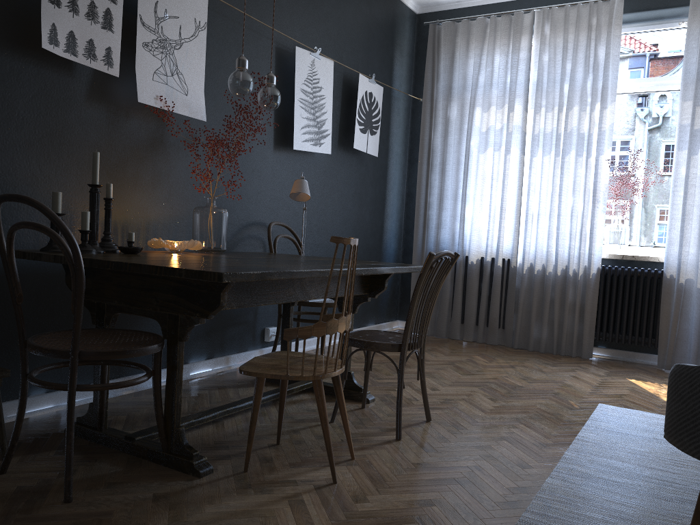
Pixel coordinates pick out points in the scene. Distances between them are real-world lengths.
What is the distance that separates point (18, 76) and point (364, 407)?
2124mm

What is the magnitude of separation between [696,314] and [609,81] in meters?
1.86

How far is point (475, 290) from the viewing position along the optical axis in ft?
17.1

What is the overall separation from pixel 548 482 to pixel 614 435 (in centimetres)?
79

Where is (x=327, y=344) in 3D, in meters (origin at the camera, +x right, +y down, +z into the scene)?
(-0.17, 0.55, 4.67)

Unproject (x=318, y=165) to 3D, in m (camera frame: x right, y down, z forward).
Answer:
(-0.23, -0.78, 4.42)

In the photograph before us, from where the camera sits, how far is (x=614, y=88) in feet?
15.3

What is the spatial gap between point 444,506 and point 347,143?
3.32m

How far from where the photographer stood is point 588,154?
469 cm

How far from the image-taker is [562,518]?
75.5 inches

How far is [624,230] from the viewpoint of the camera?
188 inches

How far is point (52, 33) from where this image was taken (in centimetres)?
247

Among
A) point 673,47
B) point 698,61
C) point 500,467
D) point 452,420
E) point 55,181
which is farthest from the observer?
point 673,47

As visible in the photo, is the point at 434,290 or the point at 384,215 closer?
the point at 434,290

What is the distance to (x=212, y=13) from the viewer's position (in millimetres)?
3379

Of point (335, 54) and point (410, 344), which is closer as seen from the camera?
point (410, 344)

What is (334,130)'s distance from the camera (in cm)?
457

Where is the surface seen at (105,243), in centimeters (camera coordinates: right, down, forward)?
(-103, -12, 254)

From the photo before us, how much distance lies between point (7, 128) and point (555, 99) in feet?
13.0

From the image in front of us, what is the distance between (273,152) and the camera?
395 centimetres

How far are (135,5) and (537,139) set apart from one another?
10.6 feet

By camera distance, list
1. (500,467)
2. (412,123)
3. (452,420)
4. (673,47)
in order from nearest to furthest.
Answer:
1. (500,467)
2. (452,420)
3. (673,47)
4. (412,123)

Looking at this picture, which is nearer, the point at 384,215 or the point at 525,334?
the point at 525,334
